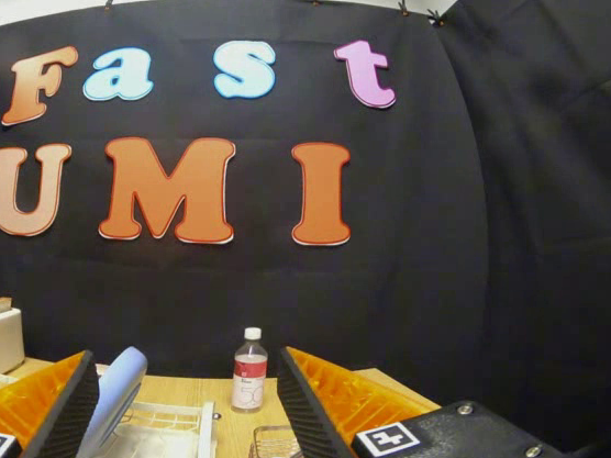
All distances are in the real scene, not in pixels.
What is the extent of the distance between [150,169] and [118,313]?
428 mm

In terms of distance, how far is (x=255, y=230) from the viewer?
0.873 m

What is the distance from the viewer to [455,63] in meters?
1.213

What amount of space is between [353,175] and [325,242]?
221mm

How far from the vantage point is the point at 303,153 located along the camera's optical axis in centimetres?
93.5

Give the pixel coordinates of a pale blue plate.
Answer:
[114, 398]

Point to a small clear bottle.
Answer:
(248,368)

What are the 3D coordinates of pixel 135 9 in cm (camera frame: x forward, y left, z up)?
(92.9, 52.0, 88.8)

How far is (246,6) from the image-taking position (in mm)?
1029

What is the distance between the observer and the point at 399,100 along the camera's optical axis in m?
1.060

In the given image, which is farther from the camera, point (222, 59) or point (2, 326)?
point (222, 59)

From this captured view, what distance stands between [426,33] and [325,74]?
0.588 meters

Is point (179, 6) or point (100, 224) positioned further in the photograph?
point (179, 6)

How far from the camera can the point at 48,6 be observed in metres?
0.907

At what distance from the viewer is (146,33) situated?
0.917 meters

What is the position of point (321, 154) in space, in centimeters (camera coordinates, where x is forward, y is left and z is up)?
(94.6, -4.9, 22.4)

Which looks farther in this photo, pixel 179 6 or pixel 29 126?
pixel 179 6

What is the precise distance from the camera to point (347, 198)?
0.947 meters

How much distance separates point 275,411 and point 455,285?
65.0 cm
